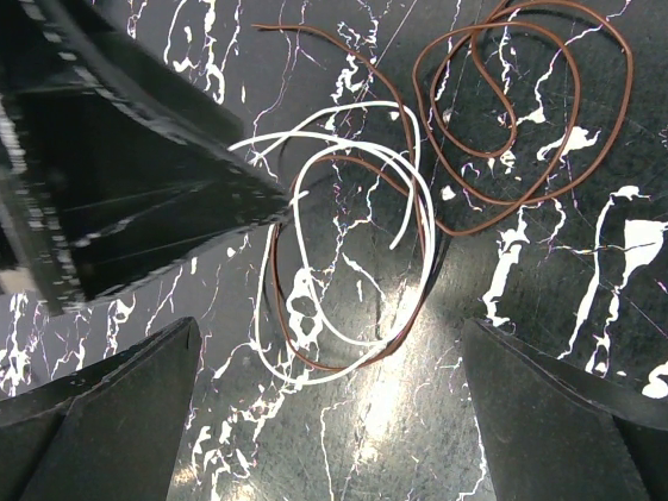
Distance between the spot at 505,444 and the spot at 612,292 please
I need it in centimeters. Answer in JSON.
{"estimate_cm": 10.4}
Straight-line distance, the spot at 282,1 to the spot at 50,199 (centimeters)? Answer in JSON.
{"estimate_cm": 20.5}
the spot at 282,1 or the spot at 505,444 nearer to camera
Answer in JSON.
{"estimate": "spot at 505,444"}
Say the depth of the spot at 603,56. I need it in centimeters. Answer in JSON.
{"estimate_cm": 18.7}
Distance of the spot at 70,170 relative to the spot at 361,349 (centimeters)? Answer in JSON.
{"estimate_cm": 15.9}
